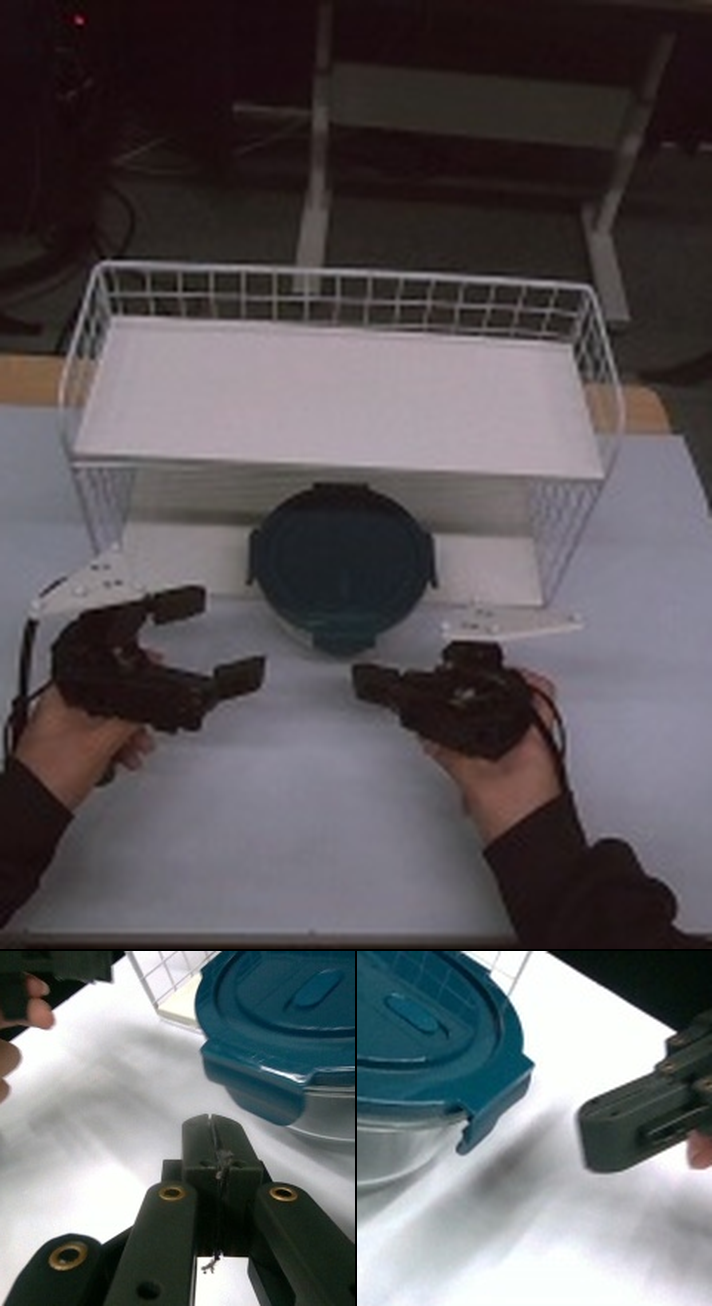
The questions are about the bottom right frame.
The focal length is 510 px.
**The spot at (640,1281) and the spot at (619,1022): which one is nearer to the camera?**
the spot at (640,1281)

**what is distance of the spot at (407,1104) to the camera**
about 6.7 inches

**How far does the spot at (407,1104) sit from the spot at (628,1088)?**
about 3.4 inches

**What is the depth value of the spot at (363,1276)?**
about 7.6 inches

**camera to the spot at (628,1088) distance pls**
about 8.1 inches

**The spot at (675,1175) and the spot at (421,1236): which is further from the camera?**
the spot at (675,1175)

